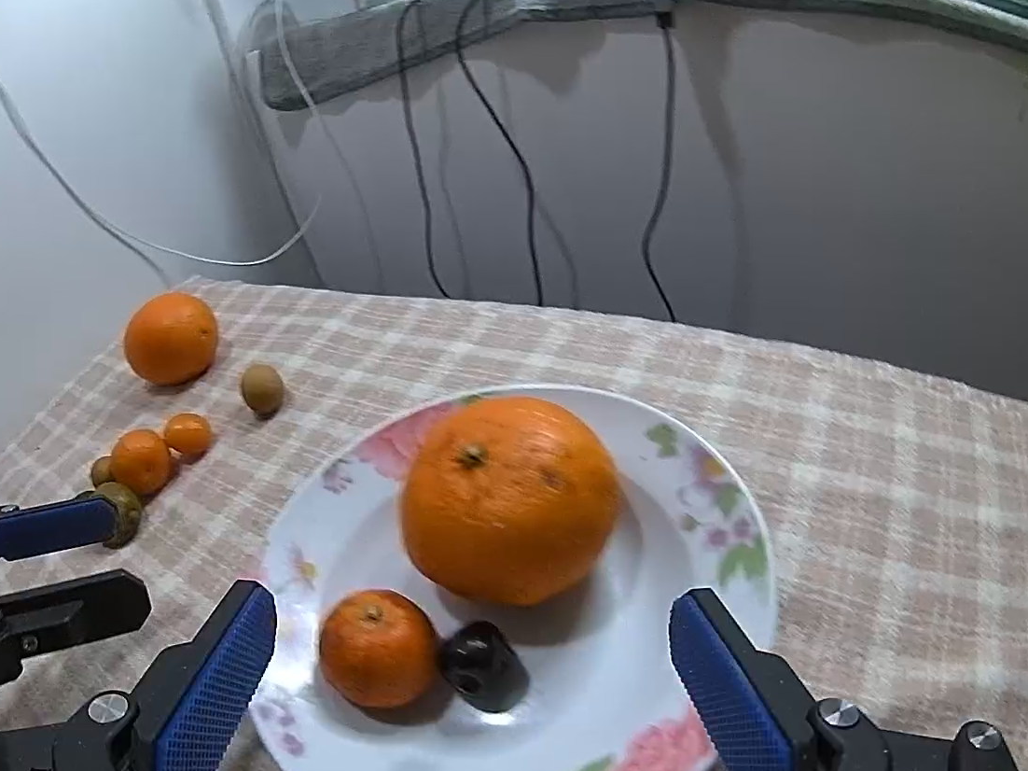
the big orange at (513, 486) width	0.07 m.
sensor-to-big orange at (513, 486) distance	0.17 m.
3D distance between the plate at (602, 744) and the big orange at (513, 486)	0.08 m.
